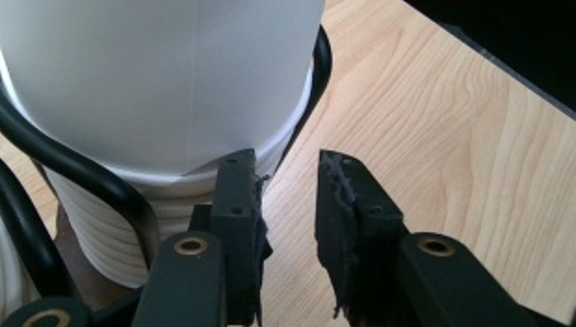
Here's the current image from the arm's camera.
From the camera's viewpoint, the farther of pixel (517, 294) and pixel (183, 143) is pixel (517, 294).
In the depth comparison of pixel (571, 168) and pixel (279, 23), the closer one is pixel (279, 23).
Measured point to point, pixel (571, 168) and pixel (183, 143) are 33.8 centimetres apart.
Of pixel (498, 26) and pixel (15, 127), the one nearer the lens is pixel (15, 127).
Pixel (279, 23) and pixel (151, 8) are 2.7 centimetres apart.
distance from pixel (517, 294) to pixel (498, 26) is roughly 51.0 centimetres
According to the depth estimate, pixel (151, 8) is 6.9 centimetres from the camera.
